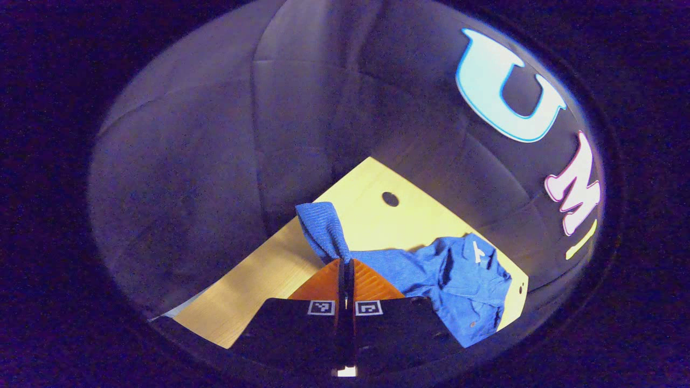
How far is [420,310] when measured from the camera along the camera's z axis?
6.3 cm

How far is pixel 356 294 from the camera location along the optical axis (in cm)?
9.1

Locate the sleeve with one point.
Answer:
[323,229]

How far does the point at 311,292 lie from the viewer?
9.3 centimetres

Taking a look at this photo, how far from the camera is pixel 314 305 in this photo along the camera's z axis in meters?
0.073

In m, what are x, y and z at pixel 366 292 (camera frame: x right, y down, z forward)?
(0.014, 0.067, 0.093)

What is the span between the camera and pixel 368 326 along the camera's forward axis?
56mm

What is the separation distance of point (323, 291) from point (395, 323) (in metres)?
0.052

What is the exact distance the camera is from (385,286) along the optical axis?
9.8 cm

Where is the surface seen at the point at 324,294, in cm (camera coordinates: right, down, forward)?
(-1.2, 6.6, 9.0)

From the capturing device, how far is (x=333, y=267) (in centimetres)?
12.7

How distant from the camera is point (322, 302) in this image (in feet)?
0.250
